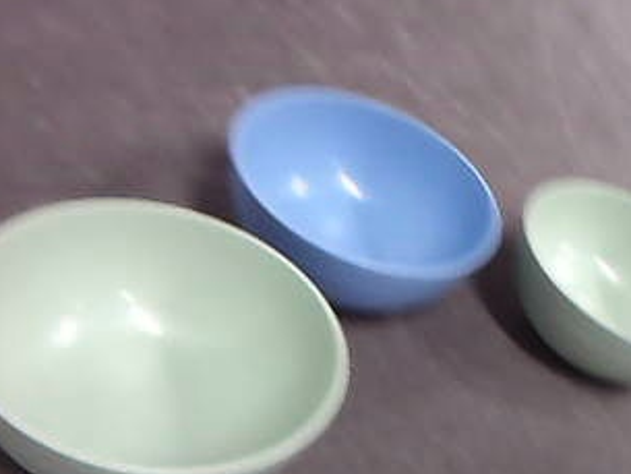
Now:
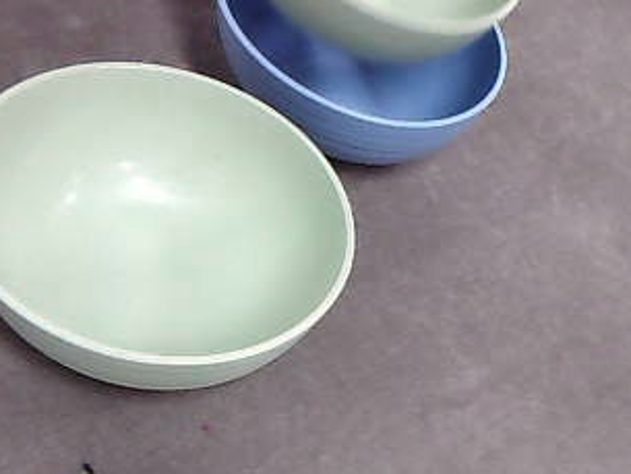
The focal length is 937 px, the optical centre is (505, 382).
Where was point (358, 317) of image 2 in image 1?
[342, 453]
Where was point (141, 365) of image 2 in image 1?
out of view
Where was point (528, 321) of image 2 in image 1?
[511, 466]
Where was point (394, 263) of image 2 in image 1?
[380, 405]
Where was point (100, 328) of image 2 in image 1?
[81, 448]
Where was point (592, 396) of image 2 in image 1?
out of view
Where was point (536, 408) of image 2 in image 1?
out of view
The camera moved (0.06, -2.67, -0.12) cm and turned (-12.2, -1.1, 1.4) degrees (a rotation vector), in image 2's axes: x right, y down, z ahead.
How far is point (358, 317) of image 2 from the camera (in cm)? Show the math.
Match in image 1: (342, 453)
Lens distortion: small
With the camera's turn undone = (342, 453) rotated by (12.2, 1.1, -1.4) degrees = (359, 256)
Shift in y = 256 - 317 = -61 px
Pixels from centre = 256 - 382 = -126 px
Depth = (focal length · move down - pixels from centre · move ahead) / shift = (937 · (-2.67) - (-126) · (-0.12)) / (-61) = (-2501.79 - 15.12) / (-61) = -2516.91 / (-61) = 41.3 cm
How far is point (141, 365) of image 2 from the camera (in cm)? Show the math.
Match in image 1: out of view, so can't triangulate
Depth by eye ≈ 31.1 cm
